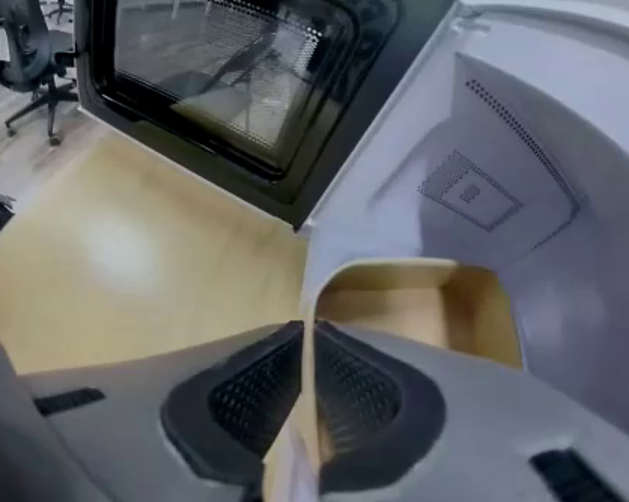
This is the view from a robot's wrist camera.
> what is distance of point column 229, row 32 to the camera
roughly 121 mm
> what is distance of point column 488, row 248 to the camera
roughly 264 mm
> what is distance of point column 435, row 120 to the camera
roughly 126 mm
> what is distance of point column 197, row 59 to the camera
roughly 141 mm
